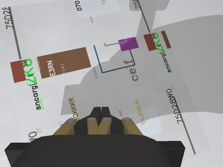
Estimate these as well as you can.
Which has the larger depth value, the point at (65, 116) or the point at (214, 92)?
The point at (214, 92)
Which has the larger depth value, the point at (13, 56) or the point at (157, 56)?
The point at (157, 56)
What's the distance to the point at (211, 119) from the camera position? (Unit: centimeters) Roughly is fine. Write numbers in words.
Sixteen centimetres
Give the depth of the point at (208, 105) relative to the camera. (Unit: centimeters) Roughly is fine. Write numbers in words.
Sixteen centimetres
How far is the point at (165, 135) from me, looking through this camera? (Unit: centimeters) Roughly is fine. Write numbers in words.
Fourteen centimetres
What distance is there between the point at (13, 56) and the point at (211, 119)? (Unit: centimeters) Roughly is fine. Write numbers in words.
Twenty-three centimetres
